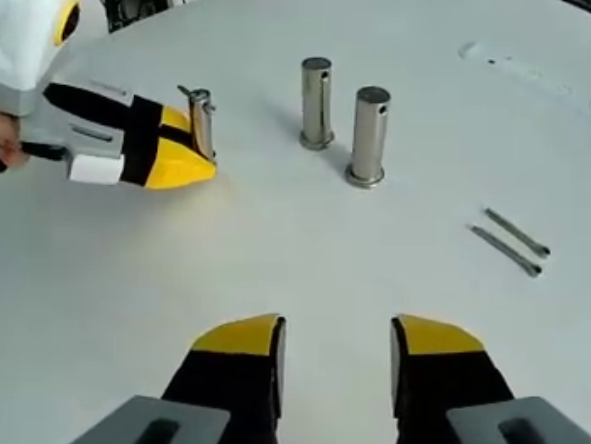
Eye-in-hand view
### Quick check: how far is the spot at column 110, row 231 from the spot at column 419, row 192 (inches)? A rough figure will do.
8 in

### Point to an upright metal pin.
column 202, row 121

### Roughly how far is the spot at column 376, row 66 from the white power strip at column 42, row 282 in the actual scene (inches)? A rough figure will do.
No white power strip visible

